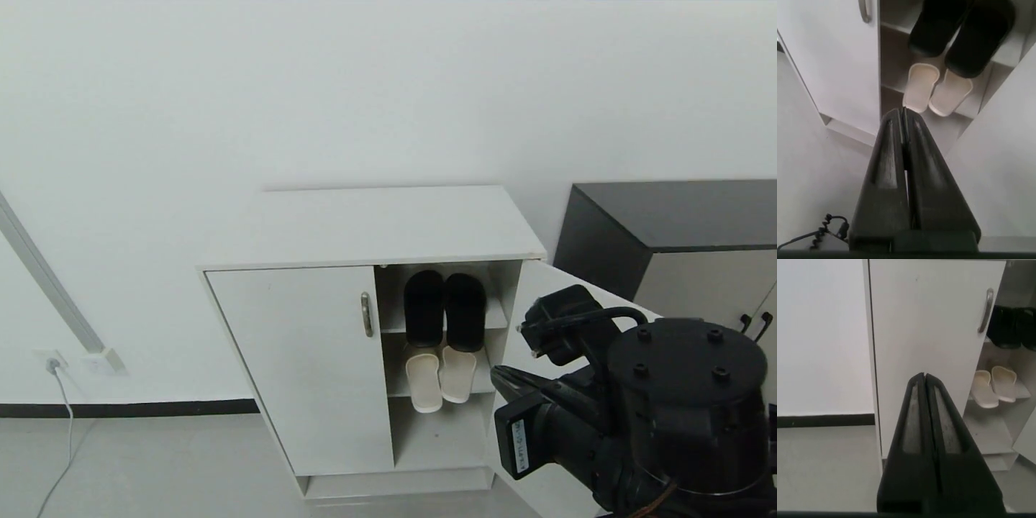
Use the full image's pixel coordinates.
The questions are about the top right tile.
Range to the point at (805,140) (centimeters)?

approximately 106.2 cm

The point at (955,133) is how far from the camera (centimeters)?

approximately 93.7 cm

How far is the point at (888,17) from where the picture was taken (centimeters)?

approximately 54.5 cm

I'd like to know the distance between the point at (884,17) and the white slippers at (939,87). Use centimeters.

approximately 28.1 cm

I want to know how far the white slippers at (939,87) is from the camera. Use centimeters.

approximately 73.9 cm

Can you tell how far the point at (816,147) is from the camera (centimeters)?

approximately 105.3 cm

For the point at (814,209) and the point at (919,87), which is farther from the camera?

the point at (814,209)

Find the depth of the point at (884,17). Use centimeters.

approximately 54.2 cm

